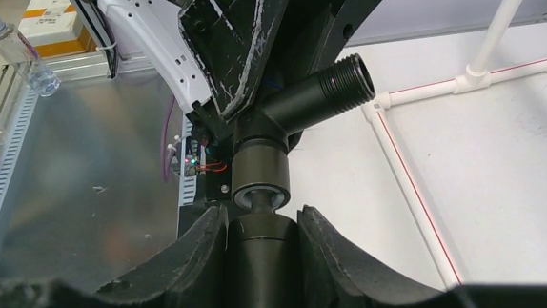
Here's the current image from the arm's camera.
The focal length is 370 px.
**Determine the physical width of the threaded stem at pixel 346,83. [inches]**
0.7 inches.

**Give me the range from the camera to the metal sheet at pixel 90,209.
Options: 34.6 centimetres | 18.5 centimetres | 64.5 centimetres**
64.5 centimetres

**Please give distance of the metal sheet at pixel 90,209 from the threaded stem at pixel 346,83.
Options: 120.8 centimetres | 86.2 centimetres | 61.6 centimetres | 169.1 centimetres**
61.6 centimetres

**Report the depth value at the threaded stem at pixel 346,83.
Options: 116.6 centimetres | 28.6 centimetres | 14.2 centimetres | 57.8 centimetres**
14.2 centimetres

